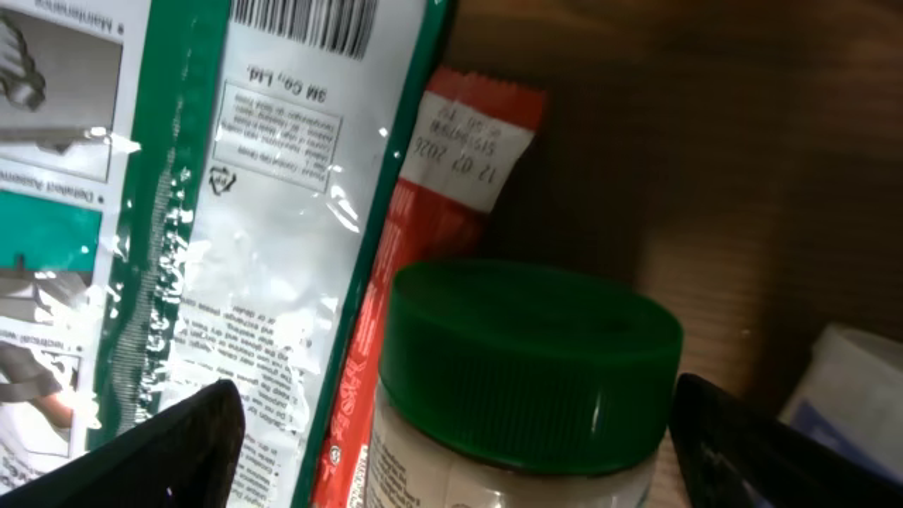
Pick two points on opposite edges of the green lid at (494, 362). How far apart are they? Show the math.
Physical size ≈ 5.8 cm
Edge pixels: (384, 344), (671, 392)
Size in the image = √((671 - 384)² + (392 - 344)²) = 291 px
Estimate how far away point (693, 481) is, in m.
0.088
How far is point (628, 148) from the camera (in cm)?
12.9
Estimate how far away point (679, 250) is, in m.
0.133
